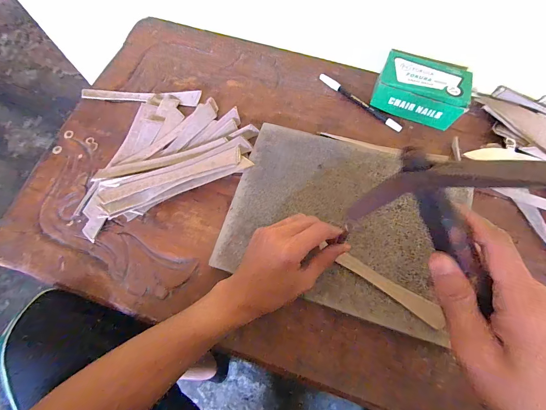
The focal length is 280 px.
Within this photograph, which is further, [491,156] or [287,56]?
[287,56]

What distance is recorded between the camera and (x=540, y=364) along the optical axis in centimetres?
15.8

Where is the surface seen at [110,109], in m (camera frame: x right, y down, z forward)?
(-0.243, -0.143, 0.423)

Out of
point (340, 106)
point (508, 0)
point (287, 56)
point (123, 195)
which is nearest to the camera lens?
point (123, 195)

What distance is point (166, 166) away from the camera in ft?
1.25

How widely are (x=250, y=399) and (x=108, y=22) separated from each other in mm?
1059

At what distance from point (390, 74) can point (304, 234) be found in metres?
0.28

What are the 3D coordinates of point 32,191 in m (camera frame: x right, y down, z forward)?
(-0.333, -0.019, 0.393)

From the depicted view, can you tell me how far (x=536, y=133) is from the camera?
394mm

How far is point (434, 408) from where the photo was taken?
301 mm

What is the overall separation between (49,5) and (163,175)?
0.68 metres

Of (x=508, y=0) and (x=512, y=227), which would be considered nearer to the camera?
(x=512, y=227)

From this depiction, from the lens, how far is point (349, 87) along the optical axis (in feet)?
1.47

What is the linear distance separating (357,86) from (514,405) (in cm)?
41.6

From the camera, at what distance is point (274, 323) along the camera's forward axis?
0.33 m

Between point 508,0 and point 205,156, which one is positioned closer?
point 205,156

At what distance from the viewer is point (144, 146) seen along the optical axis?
1.323ft

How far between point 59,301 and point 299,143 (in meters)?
0.37

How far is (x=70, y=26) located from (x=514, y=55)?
1.12 m

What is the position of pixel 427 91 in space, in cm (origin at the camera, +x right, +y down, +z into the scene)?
(20.9, -15.4, 38.0)

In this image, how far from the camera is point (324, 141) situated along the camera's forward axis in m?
0.40

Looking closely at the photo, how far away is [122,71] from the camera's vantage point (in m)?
0.46

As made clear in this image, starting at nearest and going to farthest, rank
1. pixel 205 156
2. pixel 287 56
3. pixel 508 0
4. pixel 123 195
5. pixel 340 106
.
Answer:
pixel 123 195, pixel 205 156, pixel 340 106, pixel 287 56, pixel 508 0
